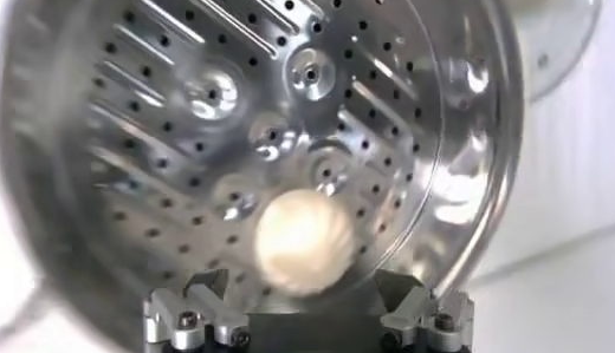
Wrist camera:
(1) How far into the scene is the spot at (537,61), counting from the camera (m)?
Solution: approximately 0.566m
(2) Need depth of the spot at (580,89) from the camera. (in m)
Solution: approximately 0.601m
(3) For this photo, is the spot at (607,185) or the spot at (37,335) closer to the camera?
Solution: the spot at (37,335)
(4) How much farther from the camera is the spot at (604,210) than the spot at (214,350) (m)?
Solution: approximately 0.507m
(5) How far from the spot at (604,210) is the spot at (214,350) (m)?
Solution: approximately 0.721m
